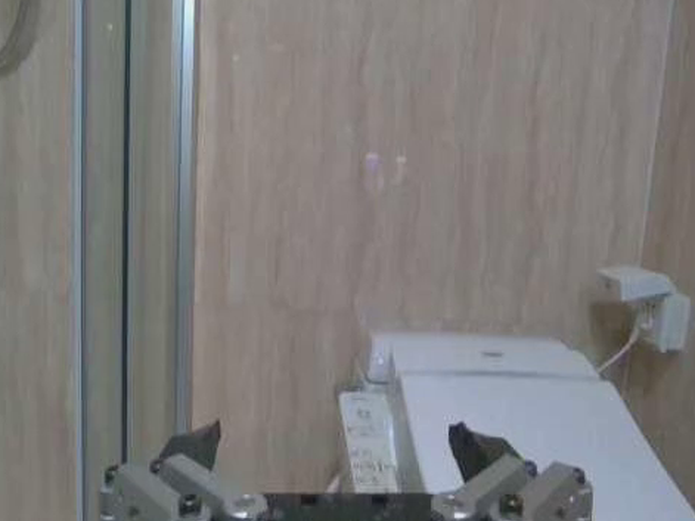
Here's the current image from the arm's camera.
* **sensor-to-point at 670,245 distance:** 119.1 cm
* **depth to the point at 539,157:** 114.0 cm
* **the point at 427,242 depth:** 112.8 cm
